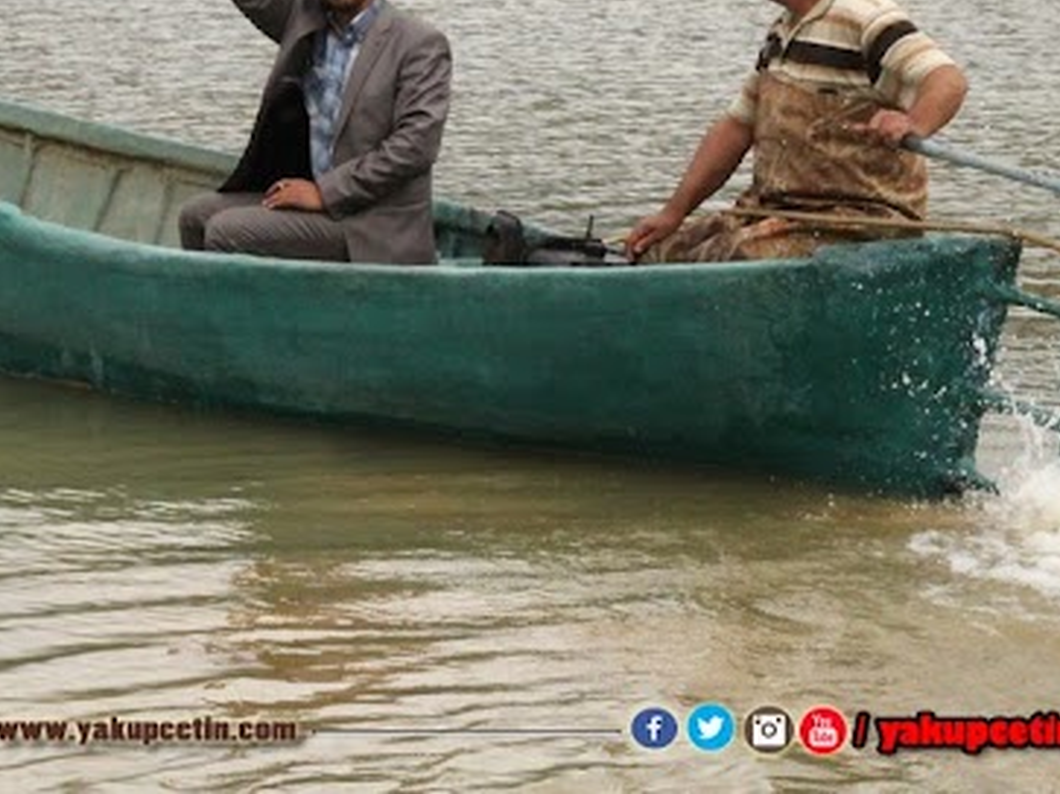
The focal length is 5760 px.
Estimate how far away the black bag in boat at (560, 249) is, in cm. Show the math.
Edges: (481, 257), (625, 257)
Real span: about 39.4 cm
Apparent span = 625 - 481 = 144 px
Distance = focal length * real span / apparent span = 5760 * 39.4 / 144 = 1576.0 cm
